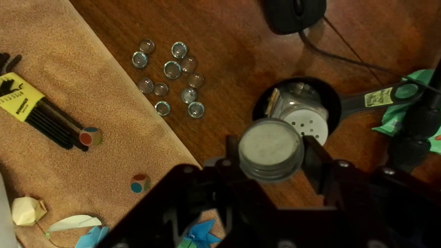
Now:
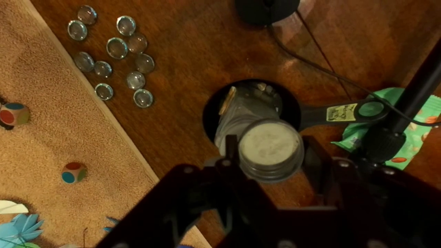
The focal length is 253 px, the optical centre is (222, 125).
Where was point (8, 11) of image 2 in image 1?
[86, 52]
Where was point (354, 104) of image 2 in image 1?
[389, 88]
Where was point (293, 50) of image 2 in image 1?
[325, 50]
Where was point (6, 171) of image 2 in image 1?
[81, 189]
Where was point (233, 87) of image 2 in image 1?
[275, 89]
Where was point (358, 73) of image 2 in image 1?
[387, 62]
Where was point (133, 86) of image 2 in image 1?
[186, 101]
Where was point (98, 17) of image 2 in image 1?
[155, 46]
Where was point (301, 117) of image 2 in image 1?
[341, 106]
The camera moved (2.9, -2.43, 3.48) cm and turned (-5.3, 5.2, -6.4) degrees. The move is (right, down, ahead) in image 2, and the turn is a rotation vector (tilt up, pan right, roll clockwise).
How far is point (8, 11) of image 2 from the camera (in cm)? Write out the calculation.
In image 1: (86, 52)
Lens distortion: small
With the camera's turn undone = (86, 52) rotated by (5.3, -5.2, 6.4) degrees = (61, 3)
Parallax in x = 61 - 8 = 53 px
Pixels from centre = 61 - 222 = -161 px
Depth = (focal length × move right - pixels from centre × move ahead) / parallax = (253 × 2.9 - (-161) × 3.48) / 53 = (733.7 - (-560.28)) / 53 = 1293.98 / 53 = 24.4 cm
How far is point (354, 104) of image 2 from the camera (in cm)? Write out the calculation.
In image 1: (389, 88)
Lens distortion: small
With the camera's turn undone = (389, 88) rotated by (5.3, -5.2, 6.4) degrees = (364, 83)
Parallax in y = 83 - 104 = -21 px
Pixels from centre = 83 - 125 = -42 px
Depth = (focal length × move down - pixels from centre × move ahead) / parallax = (253 × (-2.43) - (-42) × 3.48) / (-21) = (-614.79 - (-146.16)) / (-21) = -468.63 / (-21) = 22.3 cm
